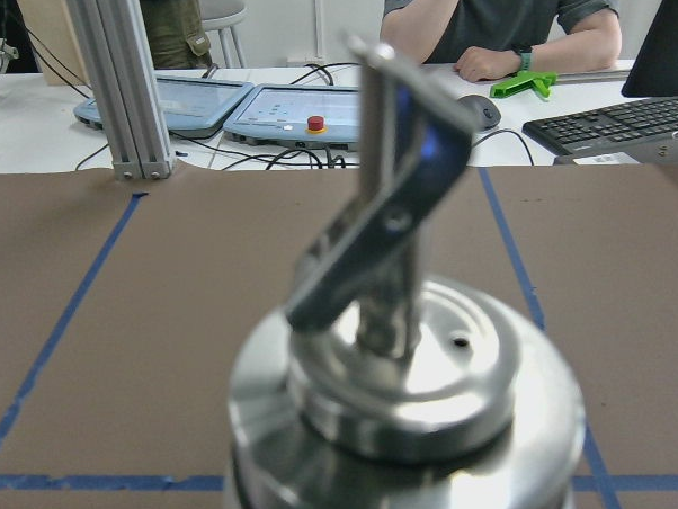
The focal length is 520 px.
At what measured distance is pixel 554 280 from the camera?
470mm

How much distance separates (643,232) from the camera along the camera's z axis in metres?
0.527

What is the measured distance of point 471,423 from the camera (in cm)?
14.7

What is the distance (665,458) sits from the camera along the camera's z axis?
33.2 cm

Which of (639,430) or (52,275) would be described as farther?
(52,275)

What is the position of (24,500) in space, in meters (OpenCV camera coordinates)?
(-0.193, 0.151, 0.314)

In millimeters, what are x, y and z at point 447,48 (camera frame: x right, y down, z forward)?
(255, -484, 1232)

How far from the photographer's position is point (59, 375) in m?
0.391

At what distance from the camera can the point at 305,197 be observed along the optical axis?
0.591 metres

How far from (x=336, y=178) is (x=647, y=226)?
335 millimetres

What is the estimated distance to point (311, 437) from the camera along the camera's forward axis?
0.158m

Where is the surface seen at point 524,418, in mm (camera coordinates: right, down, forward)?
(57, 51, 161)

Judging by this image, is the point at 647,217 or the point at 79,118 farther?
the point at 79,118

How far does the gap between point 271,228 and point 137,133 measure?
19.1 centimetres

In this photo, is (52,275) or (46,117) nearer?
(52,275)

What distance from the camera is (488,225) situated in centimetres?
54.2

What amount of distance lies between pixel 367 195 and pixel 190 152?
81.7 centimetres

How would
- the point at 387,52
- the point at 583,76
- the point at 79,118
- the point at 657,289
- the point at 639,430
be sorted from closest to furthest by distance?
the point at 387,52 → the point at 639,430 → the point at 657,289 → the point at 79,118 → the point at 583,76

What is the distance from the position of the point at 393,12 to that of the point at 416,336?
1.164m

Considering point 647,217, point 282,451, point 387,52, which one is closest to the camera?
point 387,52

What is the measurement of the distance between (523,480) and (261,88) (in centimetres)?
102.0

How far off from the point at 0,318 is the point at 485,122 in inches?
31.51

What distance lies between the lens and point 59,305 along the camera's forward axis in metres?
0.452
